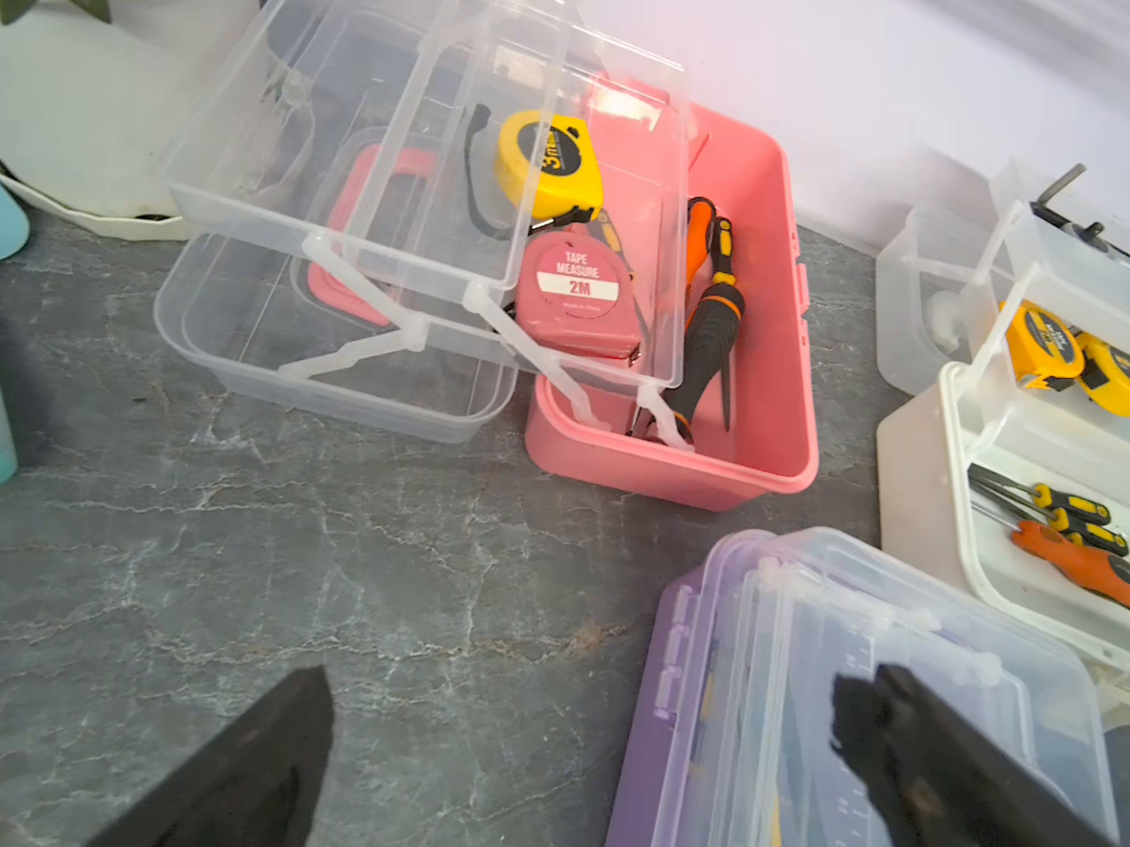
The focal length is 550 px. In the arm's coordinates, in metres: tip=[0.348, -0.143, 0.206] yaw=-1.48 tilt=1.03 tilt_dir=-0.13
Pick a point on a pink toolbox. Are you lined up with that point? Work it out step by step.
Pink toolbox: pixel (709, 474)
Going straight down, the gripper lands at: (444, 715)
Error right in the image ≈ 0.109 m
Error up in the image ≈ 0.098 m
Image right, in the arm's axes = (cos(yaw), sin(yaw)) = (cos(-1.48), sin(-1.48)) = (0.091, -0.996)
Image up, in the arm's axes = (-sin(yaw), cos(yaw)) = (0.996, 0.091)
Move = error right × image right + error up × image up = 0.109 × (0.091, -0.996) + 0.098 × (0.996, 0.091) = (0.108, -0.100) m
Goal = tip + move = (0.348, -0.143) + (0.108, -0.100) = (0.456, -0.243) m
Length of the move = √(0.108² + (-0.100)²) = 0.147 m
Lined up (within 0.02 m)? 0.147 ≥ 0.02, so no
